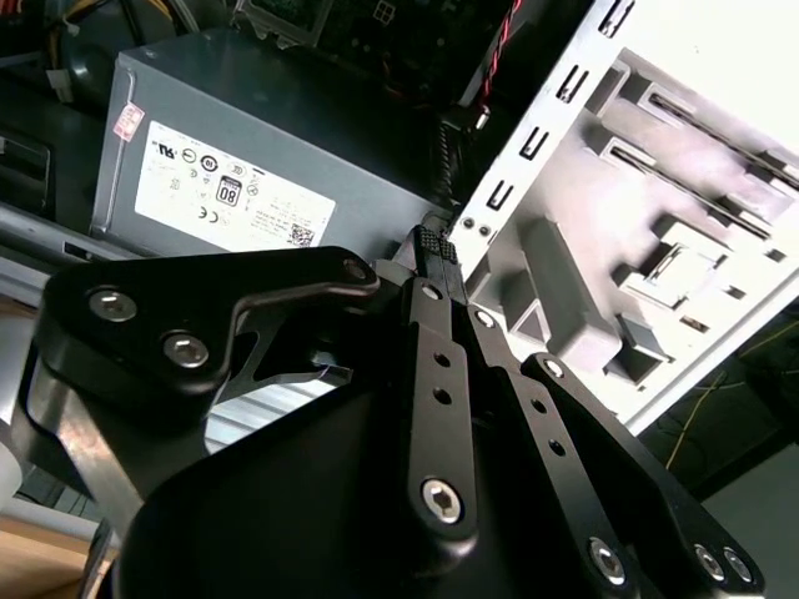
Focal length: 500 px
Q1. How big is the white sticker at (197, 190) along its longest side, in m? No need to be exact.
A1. around 0.08 meters

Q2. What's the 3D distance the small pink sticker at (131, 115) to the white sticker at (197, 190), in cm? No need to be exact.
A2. around 4 centimeters

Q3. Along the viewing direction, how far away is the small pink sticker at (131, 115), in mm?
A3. around 188 millimeters

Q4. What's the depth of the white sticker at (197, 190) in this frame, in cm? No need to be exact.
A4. around 20 centimeters

